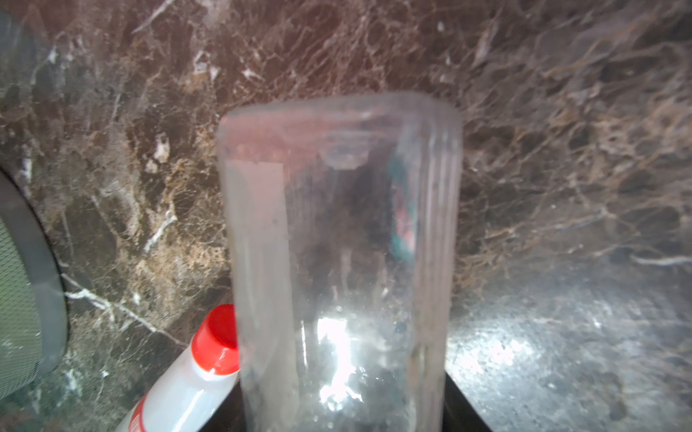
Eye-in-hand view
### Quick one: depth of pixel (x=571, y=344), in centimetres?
9 cm or so.

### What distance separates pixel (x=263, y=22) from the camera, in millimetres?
Close to 112 mm.

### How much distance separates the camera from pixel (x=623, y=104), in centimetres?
Roughly 8 cm from the viewpoint.

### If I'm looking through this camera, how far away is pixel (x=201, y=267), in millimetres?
153 mm from the camera.

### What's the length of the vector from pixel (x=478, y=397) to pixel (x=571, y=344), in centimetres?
Approximately 4 cm.

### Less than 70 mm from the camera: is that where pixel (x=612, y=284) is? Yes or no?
No.

